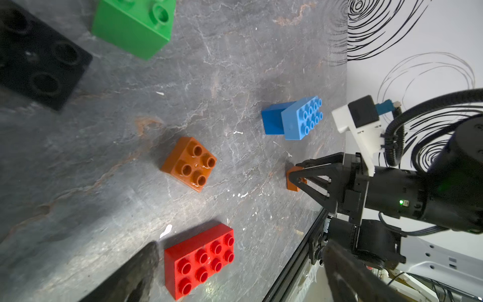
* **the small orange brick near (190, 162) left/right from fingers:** 3.9 cm to the left
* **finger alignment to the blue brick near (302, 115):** 6.8 cm to the right / 3.9 cm up
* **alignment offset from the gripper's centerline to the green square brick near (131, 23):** 5.5 cm to the left / 10.4 cm up
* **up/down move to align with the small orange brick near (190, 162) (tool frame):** 2.2 cm up
